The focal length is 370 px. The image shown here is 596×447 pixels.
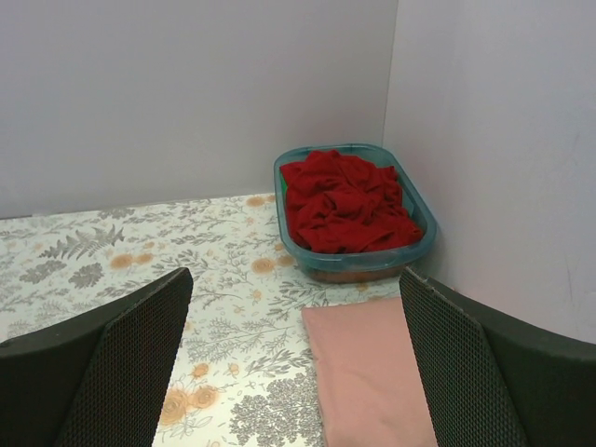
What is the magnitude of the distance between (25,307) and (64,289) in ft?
0.196

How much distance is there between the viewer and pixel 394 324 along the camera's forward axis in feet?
1.670

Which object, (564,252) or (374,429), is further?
(374,429)

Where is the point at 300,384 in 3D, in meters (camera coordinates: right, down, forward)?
(0.003, 0.202, 0.470)

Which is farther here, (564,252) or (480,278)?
(480,278)

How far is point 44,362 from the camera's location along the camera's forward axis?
0.064 m

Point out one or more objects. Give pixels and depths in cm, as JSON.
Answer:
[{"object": "teal tub", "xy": [358, 268], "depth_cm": 53.3}, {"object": "red shirt", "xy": [345, 199], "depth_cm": 60.3}, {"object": "walls", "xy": [187, 93], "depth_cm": 70.9}, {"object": "pink shirt", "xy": [372, 373], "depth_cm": 45.2}, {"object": "floral cloth", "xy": [141, 252], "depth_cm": 68.3}]

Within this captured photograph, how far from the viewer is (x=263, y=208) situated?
78.2 cm

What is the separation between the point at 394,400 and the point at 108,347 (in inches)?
16.27

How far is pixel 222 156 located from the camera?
798 millimetres

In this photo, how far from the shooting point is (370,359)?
467mm

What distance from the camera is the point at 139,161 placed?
2.558 feet

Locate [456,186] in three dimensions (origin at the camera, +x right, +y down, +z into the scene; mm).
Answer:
(225, -58, 519)

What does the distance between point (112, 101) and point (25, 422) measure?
76.3 centimetres

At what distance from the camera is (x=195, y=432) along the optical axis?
1.401ft

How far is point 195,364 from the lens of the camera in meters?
0.498

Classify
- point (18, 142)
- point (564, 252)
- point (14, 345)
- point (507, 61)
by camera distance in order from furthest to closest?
point (18, 142) > point (507, 61) > point (564, 252) > point (14, 345)

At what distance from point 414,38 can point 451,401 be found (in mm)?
643
